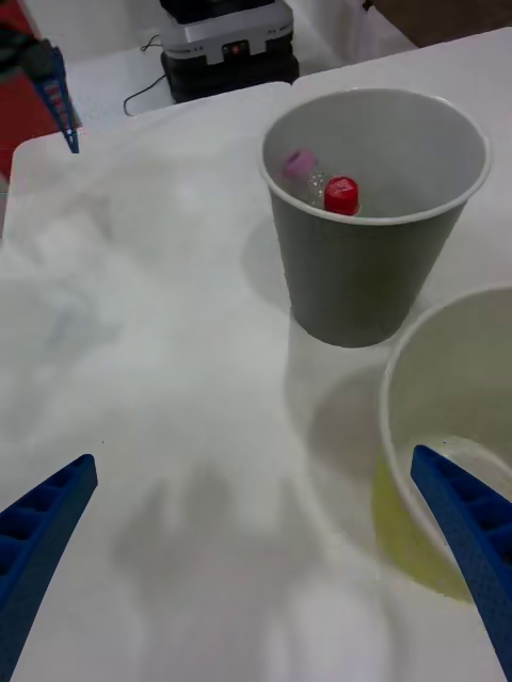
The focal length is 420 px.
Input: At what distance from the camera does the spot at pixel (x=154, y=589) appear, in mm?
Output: 401 mm
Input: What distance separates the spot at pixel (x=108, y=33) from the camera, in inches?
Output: 108.7 in
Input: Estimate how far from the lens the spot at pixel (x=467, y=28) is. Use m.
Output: 2.344 m
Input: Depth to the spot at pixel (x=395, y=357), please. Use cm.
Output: 27.7 cm
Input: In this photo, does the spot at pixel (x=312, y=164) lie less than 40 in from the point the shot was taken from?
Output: Yes
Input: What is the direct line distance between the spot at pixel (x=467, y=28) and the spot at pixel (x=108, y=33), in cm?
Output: 223.4 cm
